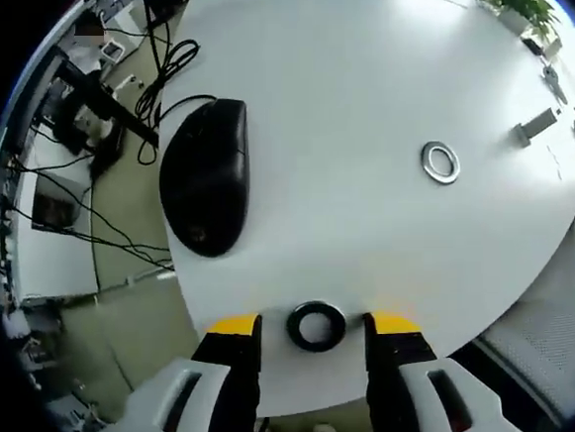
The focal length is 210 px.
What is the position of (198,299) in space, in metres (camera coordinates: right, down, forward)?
(-0.069, 0.062, 0.140)

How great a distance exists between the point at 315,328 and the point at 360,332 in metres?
0.032

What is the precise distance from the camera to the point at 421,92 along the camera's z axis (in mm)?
145

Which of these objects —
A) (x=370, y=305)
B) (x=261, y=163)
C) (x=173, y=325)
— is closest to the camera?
(x=370, y=305)

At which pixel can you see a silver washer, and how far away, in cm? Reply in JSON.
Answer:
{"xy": [440, 162], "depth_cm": 13.3}

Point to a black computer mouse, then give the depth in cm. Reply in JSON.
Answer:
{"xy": [206, 176], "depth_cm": 12.5}

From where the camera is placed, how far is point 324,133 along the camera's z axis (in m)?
0.148

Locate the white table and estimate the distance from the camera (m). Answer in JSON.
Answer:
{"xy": [376, 70], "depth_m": 0.154}

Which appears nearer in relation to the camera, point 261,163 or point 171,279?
point 261,163

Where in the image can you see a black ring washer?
[299,327]

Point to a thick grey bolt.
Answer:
(534, 126)

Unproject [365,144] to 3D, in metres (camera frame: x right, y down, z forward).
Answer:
(0.057, -0.054, 0.143)

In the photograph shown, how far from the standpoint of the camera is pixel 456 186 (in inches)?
5.04

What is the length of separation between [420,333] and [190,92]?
268mm

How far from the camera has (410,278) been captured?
0.123m

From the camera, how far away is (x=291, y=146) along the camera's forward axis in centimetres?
15.0

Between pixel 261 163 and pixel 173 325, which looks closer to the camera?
pixel 261 163

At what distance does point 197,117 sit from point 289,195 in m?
0.093

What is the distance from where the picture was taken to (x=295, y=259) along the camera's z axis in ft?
0.447

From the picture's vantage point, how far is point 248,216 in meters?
0.145

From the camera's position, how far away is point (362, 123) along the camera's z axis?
5.75 inches

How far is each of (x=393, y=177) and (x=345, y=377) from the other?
15.3 centimetres
